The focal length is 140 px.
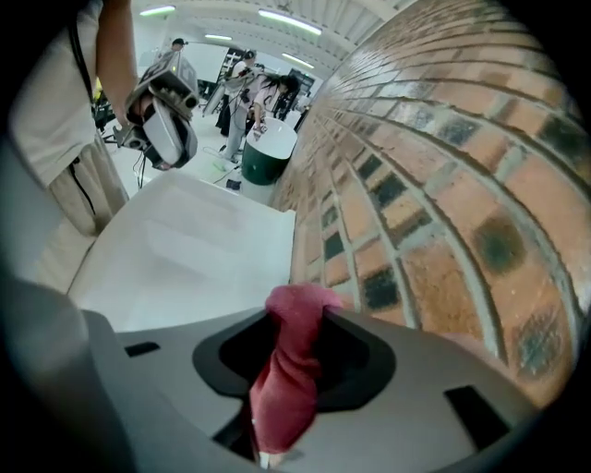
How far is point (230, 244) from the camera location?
38.7 cm

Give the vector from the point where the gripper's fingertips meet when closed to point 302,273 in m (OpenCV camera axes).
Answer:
(0.024, 0.036, 0.200)

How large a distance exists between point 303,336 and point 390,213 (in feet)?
0.543

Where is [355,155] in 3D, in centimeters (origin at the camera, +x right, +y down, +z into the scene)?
(13.6, -17.6, 27.2)

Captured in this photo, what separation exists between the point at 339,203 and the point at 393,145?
0.145m

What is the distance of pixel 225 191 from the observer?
0.448 m

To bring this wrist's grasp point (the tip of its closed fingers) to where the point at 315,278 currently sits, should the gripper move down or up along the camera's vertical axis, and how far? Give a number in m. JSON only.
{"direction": "down", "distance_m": 0.030}

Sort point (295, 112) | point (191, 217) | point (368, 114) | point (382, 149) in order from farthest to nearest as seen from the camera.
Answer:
point (295, 112)
point (191, 217)
point (368, 114)
point (382, 149)

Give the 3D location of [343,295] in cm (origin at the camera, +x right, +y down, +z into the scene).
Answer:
(6.6, 8.4, 17.8)

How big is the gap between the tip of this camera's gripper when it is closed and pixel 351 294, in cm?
10.4

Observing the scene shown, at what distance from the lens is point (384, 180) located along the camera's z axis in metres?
0.178

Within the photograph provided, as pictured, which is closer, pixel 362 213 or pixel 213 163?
pixel 362 213

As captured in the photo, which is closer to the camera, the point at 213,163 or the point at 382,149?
the point at 382,149

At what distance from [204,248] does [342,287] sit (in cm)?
35.4

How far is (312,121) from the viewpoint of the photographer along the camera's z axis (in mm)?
1192

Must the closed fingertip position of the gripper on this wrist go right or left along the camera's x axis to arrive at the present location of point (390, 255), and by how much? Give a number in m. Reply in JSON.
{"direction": "right", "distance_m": 0.113}

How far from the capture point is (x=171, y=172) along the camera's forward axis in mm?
374

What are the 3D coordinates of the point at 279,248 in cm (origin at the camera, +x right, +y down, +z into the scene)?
(-4.9, 4.5, 42.9)

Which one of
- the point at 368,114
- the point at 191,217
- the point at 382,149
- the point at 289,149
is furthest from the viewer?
the point at 289,149

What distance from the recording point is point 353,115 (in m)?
0.358

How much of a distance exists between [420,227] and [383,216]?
5.4 cm

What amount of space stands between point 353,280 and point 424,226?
0.350 ft

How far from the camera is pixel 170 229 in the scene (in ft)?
1.032

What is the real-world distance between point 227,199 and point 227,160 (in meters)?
2.223

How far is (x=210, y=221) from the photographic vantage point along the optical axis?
38.4 centimetres

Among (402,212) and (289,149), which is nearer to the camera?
(402,212)

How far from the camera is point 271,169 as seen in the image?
1.607m
